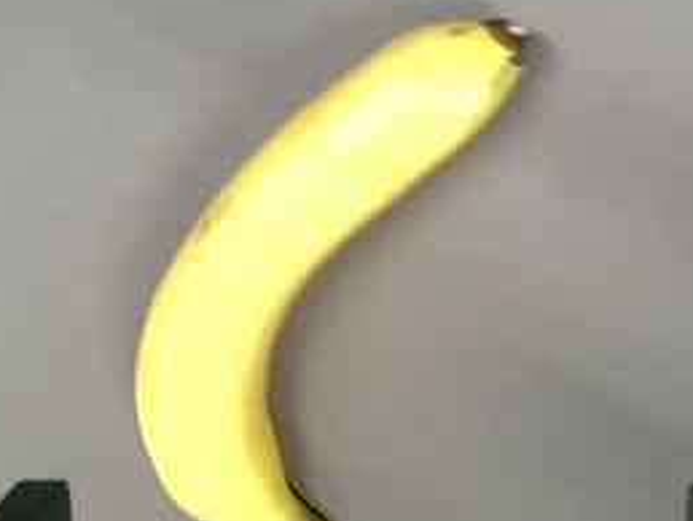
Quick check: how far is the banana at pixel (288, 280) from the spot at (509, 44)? about 9.4 centimeters
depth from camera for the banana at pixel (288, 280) about 31.0 centimeters
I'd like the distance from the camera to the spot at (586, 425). about 33.6 centimeters
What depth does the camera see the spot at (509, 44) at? about 28.3 centimeters
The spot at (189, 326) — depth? about 31.4 centimeters
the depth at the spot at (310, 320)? about 34.6 centimeters
